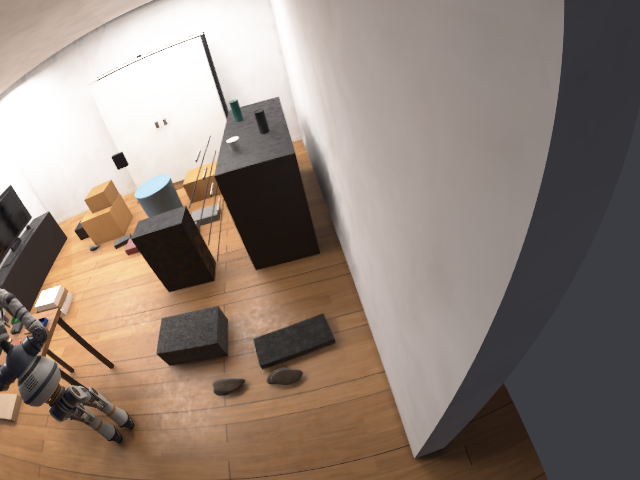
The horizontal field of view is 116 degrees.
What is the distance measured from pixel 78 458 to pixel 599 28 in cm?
319.8

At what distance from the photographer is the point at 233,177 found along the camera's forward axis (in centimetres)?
216.4

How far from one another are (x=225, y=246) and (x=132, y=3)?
10.499 ft

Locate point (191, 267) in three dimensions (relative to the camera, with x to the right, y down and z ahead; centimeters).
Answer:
(-113.1, 24.2, 262.1)

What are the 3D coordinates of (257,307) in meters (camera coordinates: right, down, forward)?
(-0.503, 0.543, 2.472)

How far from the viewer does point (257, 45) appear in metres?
3.663

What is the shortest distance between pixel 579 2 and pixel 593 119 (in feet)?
0.409

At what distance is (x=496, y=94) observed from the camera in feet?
0.943

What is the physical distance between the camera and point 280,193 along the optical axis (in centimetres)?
232.6

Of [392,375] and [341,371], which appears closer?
[392,375]

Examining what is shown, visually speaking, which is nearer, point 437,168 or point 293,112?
point 437,168

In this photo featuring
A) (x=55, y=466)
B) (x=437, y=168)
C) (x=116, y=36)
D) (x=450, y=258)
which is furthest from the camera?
(x=116, y=36)

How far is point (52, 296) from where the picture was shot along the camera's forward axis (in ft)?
8.764

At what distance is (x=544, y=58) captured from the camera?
0.197 m

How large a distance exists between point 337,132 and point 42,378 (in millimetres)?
2016

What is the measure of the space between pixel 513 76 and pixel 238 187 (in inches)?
84.15

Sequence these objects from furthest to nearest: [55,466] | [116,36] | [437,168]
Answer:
[116,36], [55,466], [437,168]

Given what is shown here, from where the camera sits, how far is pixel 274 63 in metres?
3.876

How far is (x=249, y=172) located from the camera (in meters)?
2.165

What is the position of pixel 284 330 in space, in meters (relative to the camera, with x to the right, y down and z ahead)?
(-0.255, 0.650, 2.199)

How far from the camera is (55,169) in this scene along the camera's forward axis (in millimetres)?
3974

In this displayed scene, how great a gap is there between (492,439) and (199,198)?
3.964 meters

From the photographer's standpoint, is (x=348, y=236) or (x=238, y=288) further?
(x=238, y=288)
